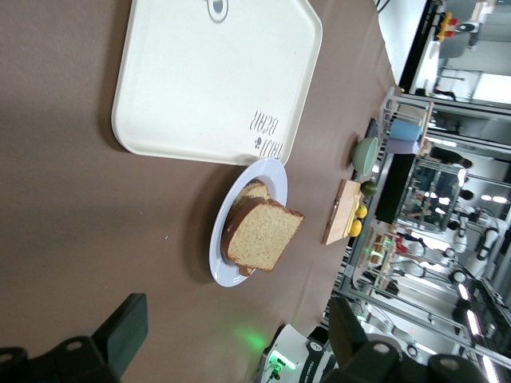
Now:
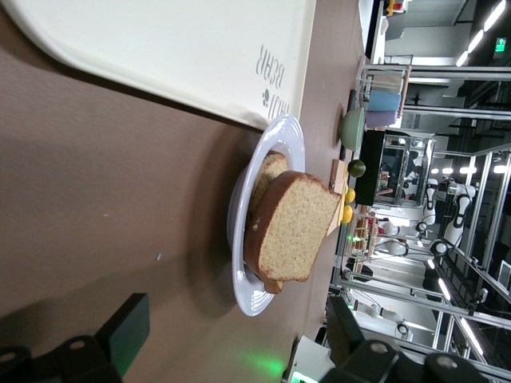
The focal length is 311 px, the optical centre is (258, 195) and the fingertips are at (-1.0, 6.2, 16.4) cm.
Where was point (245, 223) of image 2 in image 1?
[223, 226]
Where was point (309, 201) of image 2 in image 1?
[271, 218]
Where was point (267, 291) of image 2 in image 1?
[240, 273]
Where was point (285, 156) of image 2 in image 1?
[265, 184]
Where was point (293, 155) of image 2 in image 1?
[275, 183]
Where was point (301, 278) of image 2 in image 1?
[265, 269]
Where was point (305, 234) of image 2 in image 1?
[268, 239]
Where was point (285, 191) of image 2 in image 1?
[250, 210]
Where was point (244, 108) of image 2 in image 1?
[237, 152]
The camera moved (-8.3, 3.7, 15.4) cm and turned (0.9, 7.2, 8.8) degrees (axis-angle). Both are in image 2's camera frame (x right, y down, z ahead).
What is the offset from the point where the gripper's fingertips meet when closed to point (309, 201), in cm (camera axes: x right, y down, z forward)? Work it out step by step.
Same point in image 1: (271, 218)
Lens distortion: small
Without the rotation = (271, 218) rotated by (-0.9, -7.2, -8.8) degrees = (236, 224)
Disparity in x = 236 − 309 = -73 px
Pixels from centre = 236 − 258 = -22 px
Depth = (focal length × move right − pixels from centre × move ahead) ÷ disparity = (311 × (-8.3) − (-22) × 15.4) ÷ (-73) = (-2581.3 − (-338.8)) ÷ (-73) = -2242.5 ÷ (-73) = 30.7 cm
Right of the camera = (x − centre x) × depth ÷ focal length = (309 − 258) × 30.7 ÷ 311 = 5.0 cm
Down from the camera = (y − centre y) × depth ÷ focal length = (201 − 195) × 30.7 ÷ 311 = 0.6 cm
Offset = (right, down, depth) − fingertips = (5.0, 0.6, 30.7) − (-1.0, 6.2, 16.4) = (6.0, -5.6, 14.3) cm
Between the fingers? no
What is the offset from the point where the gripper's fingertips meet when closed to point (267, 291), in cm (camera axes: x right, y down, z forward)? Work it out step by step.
Same point in image 1: (240, 273)
Lens distortion: small
Without the rotation = (240, 273) rotated by (-0.9, -7.2, -8.8) degrees = (213, 284)
Disparity in x = 213 − 267 = -54 px
Pixels from centre = 213 − 258 = -45 px
Depth = (focal length × move right − pixels from centre × move ahead) ÷ disparity = (311 × (-8.3) − (-45) × 15.4) ÷ (-54) = (-2581.3 − (-693)) ÷ (-54) = -1888.3 ÷ (-54) = 35.0 cm
Right of the camera = (x − centre x) × depth ÷ focal length = (267 − 258) × 35.0 ÷ 311 = 1.0 cm
Down from the camera = (y − centre y) × depth ÷ focal length = (291 − 195) × 35.0 ÷ 311 = 10.8 cm
Offset = (right, down, depth) − fingertips = (1.0, 10.8, 35.0) − (-1.0, 6.2, 16.4) = (2.0, 4.6, 18.6) cm
Between the fingers? no
